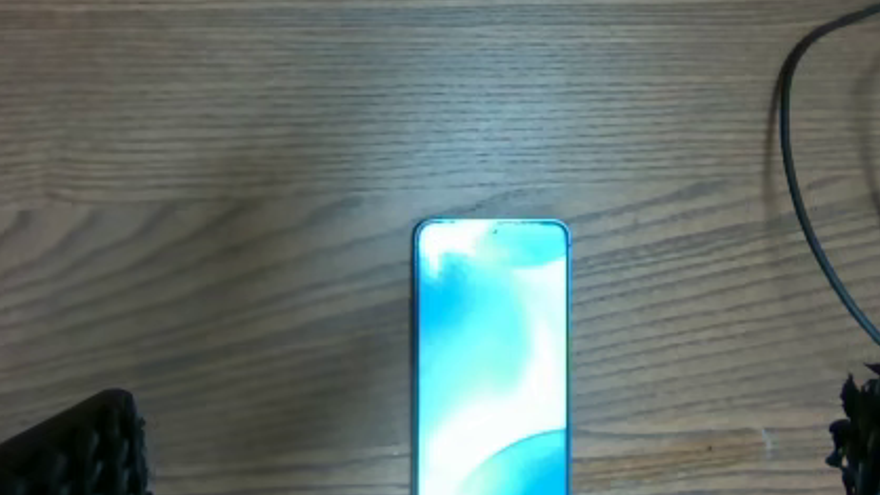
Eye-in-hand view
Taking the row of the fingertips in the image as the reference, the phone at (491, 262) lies above it.
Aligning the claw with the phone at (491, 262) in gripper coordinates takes 7 mm right and 105 mm down.
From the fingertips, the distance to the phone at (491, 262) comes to 234 mm.
